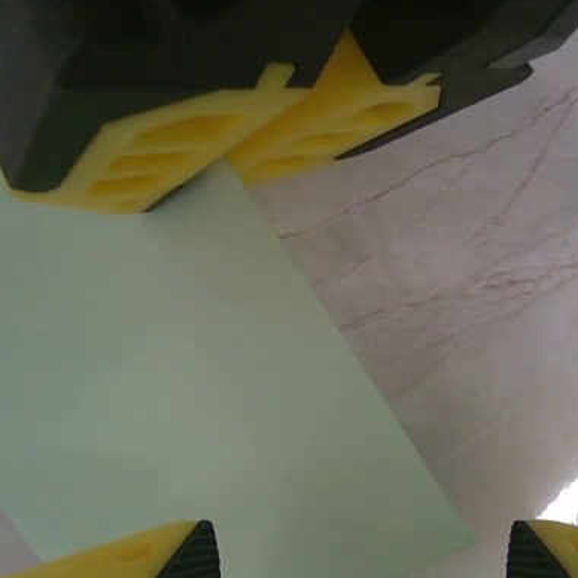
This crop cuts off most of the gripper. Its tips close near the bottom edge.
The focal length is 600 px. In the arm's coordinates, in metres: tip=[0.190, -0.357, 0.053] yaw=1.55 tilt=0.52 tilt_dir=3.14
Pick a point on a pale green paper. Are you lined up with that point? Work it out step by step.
Pale green paper: at (130, 373)
Where the gripper would land: (362, 502)
Offset right in the picture ≈ -0.050 m
Offset up in the picture ≈ 0.028 m
Picture right, in the arm's axes = (cos(yaw), sin(yaw)) = (cos(1.55), sin(1.55)) = (0.021, 1.000)
Picture up, in the arm's axes = (-sin(yaw), cos(yaw)) = (-1.000, 0.021)
Move = offset right × picture right + offset up × picture up = -0.050 × (0.021, 1.000) + 0.028 × (-1.000, 0.021) = (-0.029, -0.049) m
Goal = tip + move = (0.190, -0.357) + (-0.029, -0.049) = (0.161, -0.406) m
Distance to move = √((-0.029)² + (-0.049)²) = 0.057 m
Lined up (within 0.02 m)? 0.057 ≥ 0.02, so no
